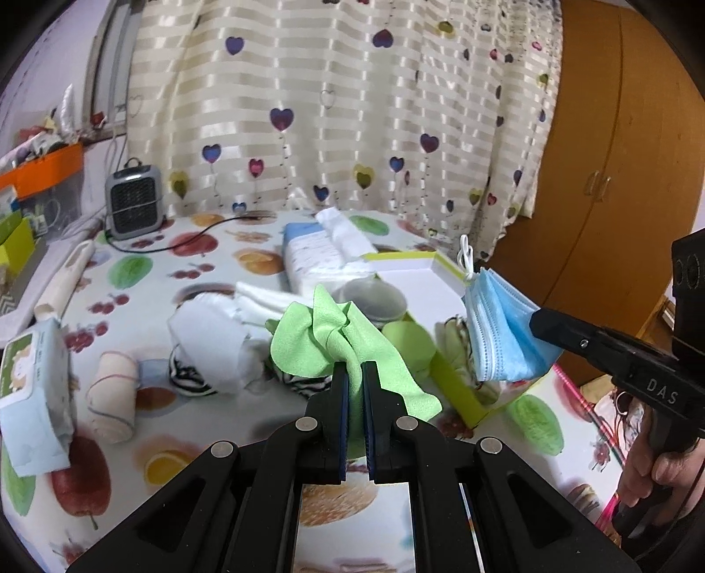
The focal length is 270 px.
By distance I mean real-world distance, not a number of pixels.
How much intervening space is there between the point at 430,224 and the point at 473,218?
220 mm

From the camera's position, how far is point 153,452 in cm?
15.1

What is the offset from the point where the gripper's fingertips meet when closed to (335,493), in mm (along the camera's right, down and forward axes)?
(-12, 112, 37)

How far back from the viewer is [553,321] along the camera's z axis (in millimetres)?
127

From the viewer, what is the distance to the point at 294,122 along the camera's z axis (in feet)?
1.886

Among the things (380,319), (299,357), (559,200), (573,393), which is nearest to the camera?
(299,357)

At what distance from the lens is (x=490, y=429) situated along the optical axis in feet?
0.763

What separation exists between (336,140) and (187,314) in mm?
619

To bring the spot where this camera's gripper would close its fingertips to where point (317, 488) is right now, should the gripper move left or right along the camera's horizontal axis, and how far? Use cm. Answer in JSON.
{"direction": "left", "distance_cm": 2.5}

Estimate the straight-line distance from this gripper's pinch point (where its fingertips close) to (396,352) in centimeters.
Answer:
2.4

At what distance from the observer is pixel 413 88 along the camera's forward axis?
1.810 feet

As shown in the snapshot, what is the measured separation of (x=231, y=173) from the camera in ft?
1.814

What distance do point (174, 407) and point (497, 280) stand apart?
0.279 metres

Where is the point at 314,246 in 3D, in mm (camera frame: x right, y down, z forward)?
(-45, -65, 323)

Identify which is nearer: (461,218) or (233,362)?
(233,362)

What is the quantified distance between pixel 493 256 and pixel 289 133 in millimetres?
956

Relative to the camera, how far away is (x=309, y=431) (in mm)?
74

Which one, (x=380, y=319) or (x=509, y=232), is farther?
(x=509, y=232)

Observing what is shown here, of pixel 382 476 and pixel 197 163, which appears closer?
pixel 382 476

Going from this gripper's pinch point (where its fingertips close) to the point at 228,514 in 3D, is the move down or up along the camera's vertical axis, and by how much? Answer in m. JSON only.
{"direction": "down", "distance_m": 0.019}

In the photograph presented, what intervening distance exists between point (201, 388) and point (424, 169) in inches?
33.98

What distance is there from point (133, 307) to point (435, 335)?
0.392m

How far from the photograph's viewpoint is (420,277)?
1.450ft

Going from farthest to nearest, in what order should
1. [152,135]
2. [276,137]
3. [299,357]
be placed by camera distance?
1. [276,137]
2. [152,135]
3. [299,357]

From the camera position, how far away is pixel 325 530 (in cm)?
14.2

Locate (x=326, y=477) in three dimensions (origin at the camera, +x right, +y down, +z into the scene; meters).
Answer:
(-0.007, 0.051, 0.065)

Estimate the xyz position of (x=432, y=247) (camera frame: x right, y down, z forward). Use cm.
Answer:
(17.2, -11.2, 55.6)
